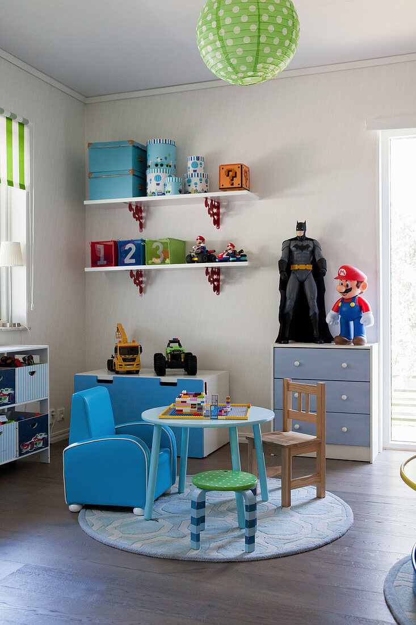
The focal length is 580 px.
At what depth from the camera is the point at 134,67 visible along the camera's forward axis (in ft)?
14.5

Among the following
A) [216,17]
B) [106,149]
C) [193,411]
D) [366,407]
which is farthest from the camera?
[106,149]

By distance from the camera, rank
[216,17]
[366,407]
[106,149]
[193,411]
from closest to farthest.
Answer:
[216,17] → [193,411] → [366,407] → [106,149]

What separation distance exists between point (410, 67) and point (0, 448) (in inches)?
151

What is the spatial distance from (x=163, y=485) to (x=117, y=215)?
105 inches

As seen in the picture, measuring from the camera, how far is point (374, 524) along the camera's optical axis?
2.84 m

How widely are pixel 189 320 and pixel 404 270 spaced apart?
1.75 metres

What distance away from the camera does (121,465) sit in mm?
2936

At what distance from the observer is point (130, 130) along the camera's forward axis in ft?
16.4

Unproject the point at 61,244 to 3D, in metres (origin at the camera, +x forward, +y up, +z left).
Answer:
(4.78, 0.57, 1.22)

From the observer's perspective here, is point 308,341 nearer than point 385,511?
No

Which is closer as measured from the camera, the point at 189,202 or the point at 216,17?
the point at 216,17

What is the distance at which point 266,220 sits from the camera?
4574 millimetres

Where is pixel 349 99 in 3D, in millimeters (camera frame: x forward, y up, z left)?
(4344, 1603, -1070)

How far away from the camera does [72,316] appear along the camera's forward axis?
16.2ft

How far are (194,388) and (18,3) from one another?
2.67 meters

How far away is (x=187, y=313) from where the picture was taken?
482 centimetres

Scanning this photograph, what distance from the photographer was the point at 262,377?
4605 millimetres

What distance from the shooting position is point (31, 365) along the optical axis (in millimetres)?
3830

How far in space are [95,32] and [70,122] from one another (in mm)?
1192

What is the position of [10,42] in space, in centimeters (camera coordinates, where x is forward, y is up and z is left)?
(395, 185, 135)

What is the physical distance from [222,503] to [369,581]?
1025 mm
